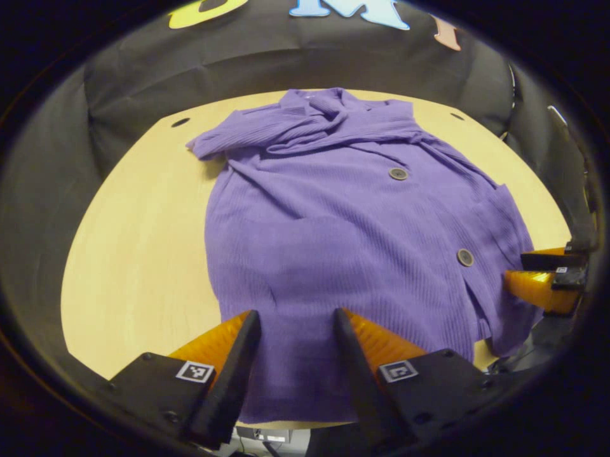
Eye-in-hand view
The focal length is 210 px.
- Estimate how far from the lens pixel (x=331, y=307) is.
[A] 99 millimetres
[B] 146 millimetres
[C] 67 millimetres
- B
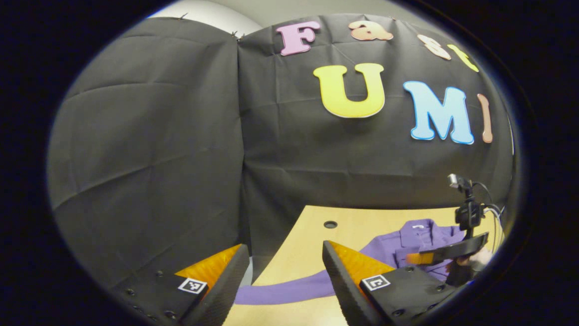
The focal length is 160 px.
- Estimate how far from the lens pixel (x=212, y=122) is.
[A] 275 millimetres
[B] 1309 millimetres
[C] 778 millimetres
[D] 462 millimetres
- C
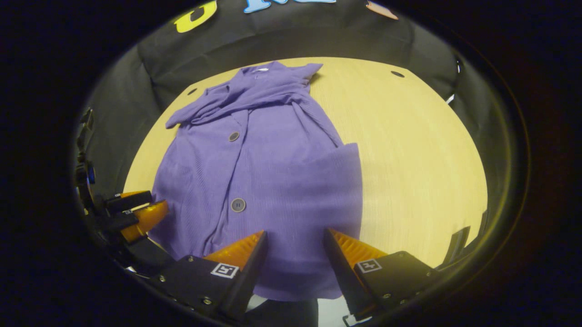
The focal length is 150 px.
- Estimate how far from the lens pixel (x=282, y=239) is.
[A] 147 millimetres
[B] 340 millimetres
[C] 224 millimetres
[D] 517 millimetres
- A
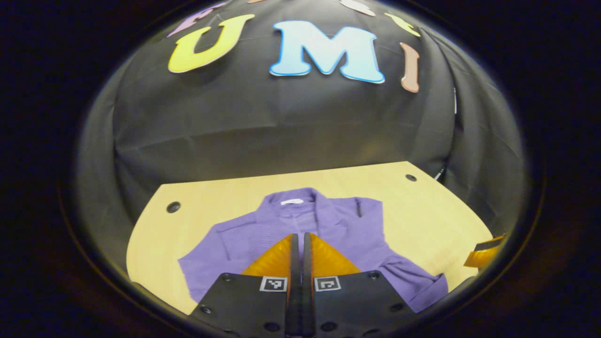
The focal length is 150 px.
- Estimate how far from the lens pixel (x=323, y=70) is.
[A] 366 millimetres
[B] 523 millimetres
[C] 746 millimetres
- A
